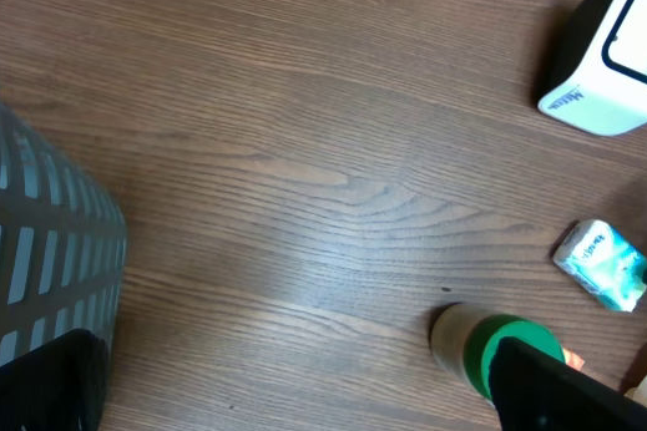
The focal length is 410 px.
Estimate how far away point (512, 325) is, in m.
0.290
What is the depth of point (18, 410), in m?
0.069
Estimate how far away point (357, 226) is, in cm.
36.9
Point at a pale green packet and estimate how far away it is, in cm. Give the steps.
Location: (597, 255)
Edge pixels: (586, 288), (626, 242)
Size in the image = √((626 − 586)² + (288 − 242)²) = 61 px
Real size ≈ 5.5 cm
Depth = focal length × real size / size in the image = 410 × 5.5 / 61 = 37.0 cm
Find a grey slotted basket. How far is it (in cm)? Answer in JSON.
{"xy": [54, 239], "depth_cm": 17.7}
